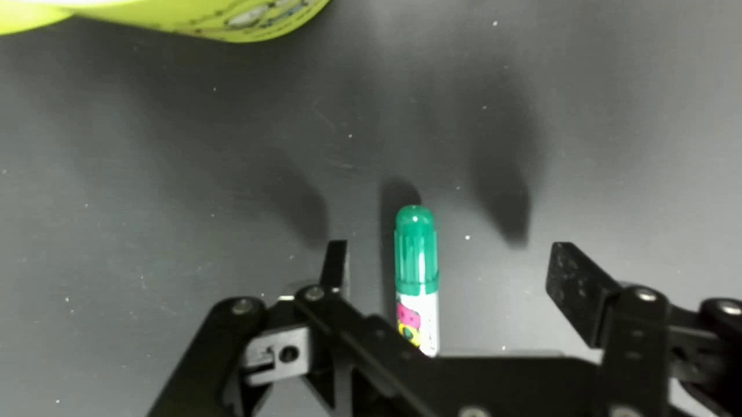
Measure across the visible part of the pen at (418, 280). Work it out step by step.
True size ≈ 1.7 cm
Edge pixels: (395, 281), (438, 280)
Size in pixels = √((438 − 395)² + (281 − 280)²) = 43 px
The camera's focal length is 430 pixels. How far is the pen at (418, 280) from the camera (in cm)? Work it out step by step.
Distance = focal length × true size ÷ size in pixels = 430 × 1.7 ÷ 43 = 17.0 cm
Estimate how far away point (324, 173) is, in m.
0.167
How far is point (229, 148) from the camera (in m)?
0.163
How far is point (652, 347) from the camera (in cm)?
9.0
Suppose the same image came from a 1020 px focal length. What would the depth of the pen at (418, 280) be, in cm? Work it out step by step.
Distance = focal length × true size ÷ size in pixels = 1020 × 1.7 ÷ 43 = 40.3 cm
